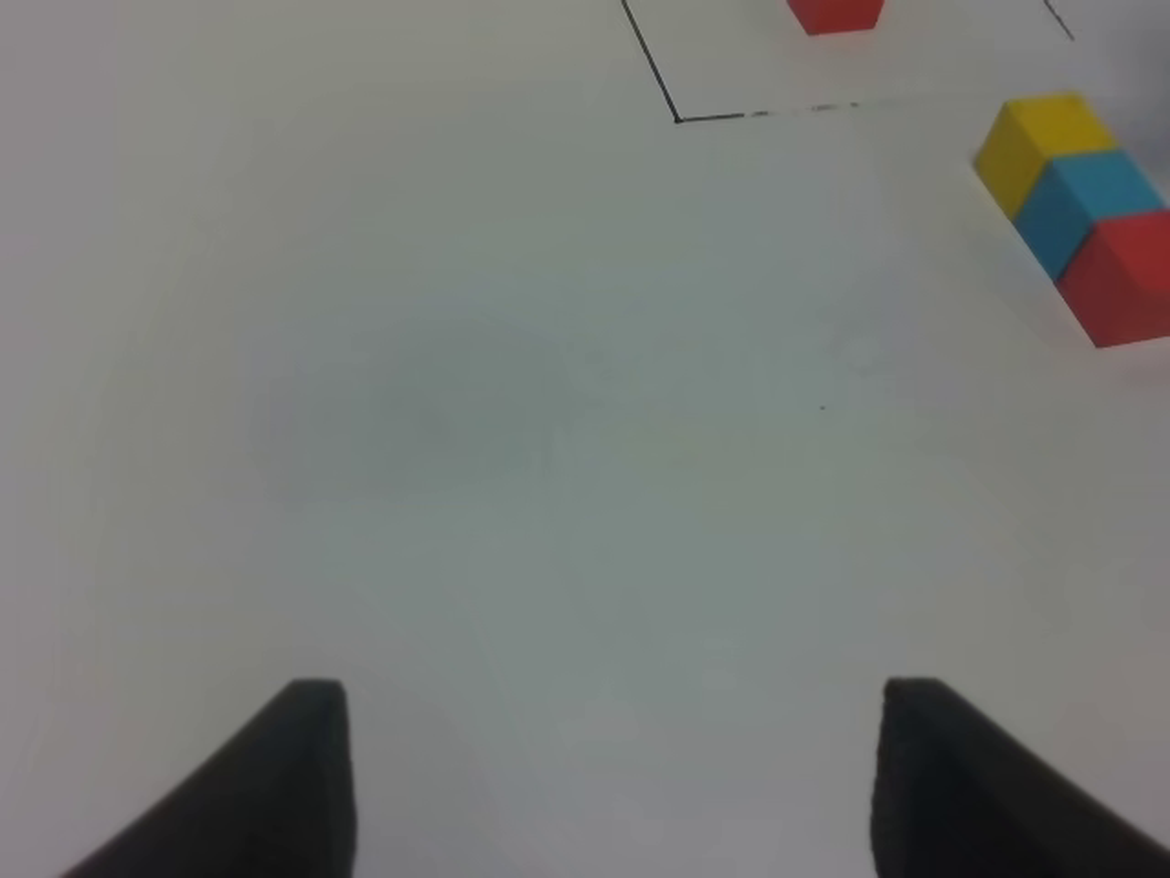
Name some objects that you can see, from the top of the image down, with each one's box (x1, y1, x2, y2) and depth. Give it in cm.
yellow block: [976, 93, 1117, 221]; 48.3 cm
blue block: [1015, 150, 1163, 280]; 46.4 cm
red block: [1058, 210, 1170, 348]; 44.7 cm

